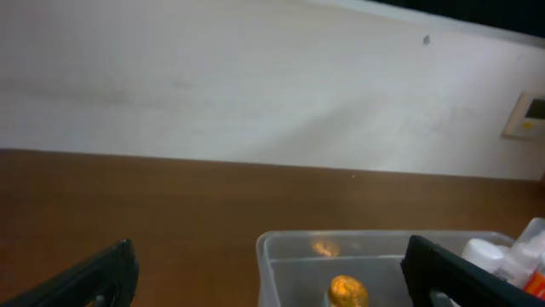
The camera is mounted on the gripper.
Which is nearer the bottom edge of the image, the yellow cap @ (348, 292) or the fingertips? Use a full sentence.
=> The yellow cap @ (348, 292) is nearer the bottom of the image than the fingertips.
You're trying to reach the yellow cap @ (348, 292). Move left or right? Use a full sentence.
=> The side of the gripper that the yellow cap @ (348, 292) is on is the right.
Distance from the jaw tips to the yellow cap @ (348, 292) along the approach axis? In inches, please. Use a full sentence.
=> The forward distance from the fingertips along the approach axis to the yellow cap @ (348, 292) is 4.5 inches.
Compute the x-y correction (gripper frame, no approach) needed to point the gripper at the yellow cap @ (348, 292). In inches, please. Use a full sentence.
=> The sideways and vertical offset from the gripper's axis to the yellow cap @ (348, 292) is 3.0 inches to the right and 6.8 inches down.
